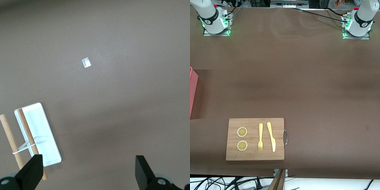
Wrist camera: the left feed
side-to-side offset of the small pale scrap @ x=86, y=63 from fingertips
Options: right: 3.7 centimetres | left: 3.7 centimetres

left: 3.7 centimetres

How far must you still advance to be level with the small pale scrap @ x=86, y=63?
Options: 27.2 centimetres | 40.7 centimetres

40.7 centimetres

